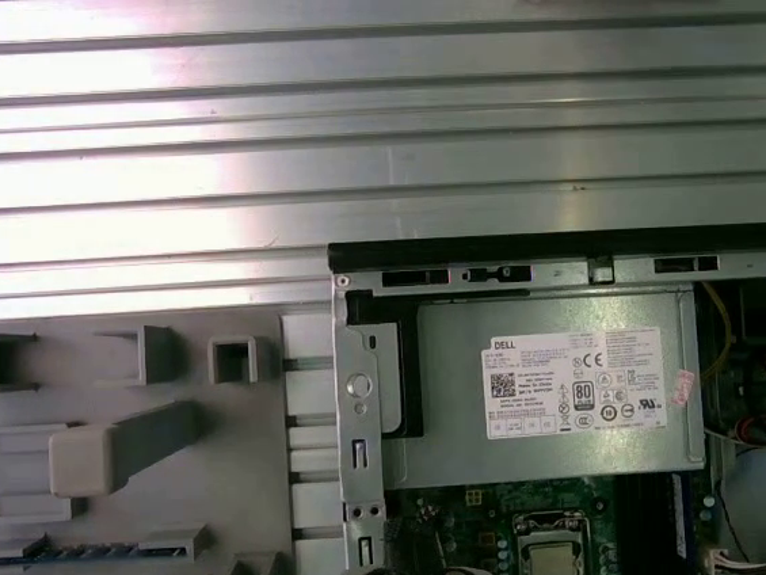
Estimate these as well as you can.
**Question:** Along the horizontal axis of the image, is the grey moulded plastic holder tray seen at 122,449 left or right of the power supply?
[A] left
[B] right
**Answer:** A

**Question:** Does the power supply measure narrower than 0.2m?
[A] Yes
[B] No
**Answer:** A

